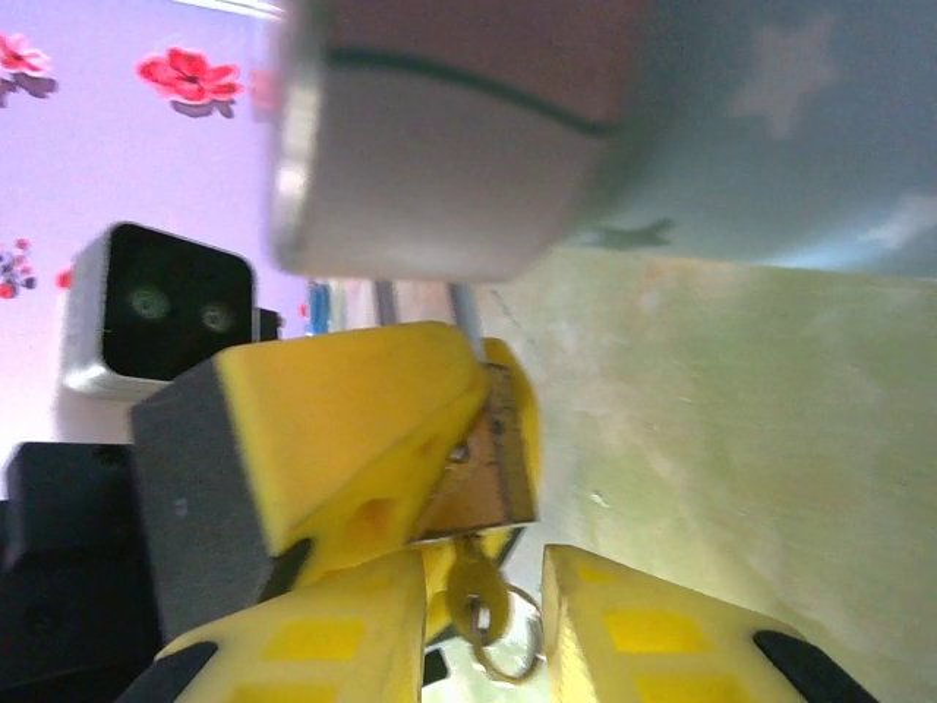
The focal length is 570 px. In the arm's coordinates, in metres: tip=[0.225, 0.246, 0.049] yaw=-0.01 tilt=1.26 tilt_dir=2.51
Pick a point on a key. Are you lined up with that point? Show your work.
Key: pixel (472, 592)
Where the gripper would land if it went straight down: (483, 576)
Offset right in the image ≈ -0.005 m
Offset up in the image ≈ -0.004 m
Image right, in the arm's axes = (cos(yaw), sin(yaw)) = (cos(-0.01), sin(-0.01)) = (1.000, -0.010)
Image up, in the arm's axes = (-sin(yaw), cos(yaw)) = (0.010, 1.000)
Move = offset right × image right + offset up × image up = -0.005 × (1.000, -0.010) + (-0.004) × (0.010, 1.000) = (-0.005, -0.004) m
Goal = tip + move = (0.225, 0.246) + (-0.005, -0.004) = (0.220, 0.242) m
Distance to move = √((-0.005)² + (-0.004)²) = 0.006 m
Lined up (within 0.02 m)? 0.006 < 0.02, so yes
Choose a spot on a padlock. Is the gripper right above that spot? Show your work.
Padlock: pixel (486, 470)
Where the gripper would land if it went straight down: (483, 576)
Offset right in the image ≈ 0.006 m
Offset up in the image ≈ 0.017 m
Image right, in the arm's axes = (cos(yaw), sin(yaw)) = (cos(-0.01), sin(-0.01)) = (1.000, -0.010)
Image up, in the arm's axes = (-sin(yaw), cos(yaw)) = (0.010, 1.000)
Move = offset right × image right + offset up × image up = 0.006 × (1.000, -0.010) + 0.017 × (0.010, 1.000) = (0.006, 0.017) m
Goal = tip + move = (0.225, 0.246) + (0.006, 0.017) = (0.231, 0.263) m
Distance to move = √(0.006² + 0.017²) = 0.018 m
Lined up (within 0.02 m)? 0.018 < 0.02, so yes
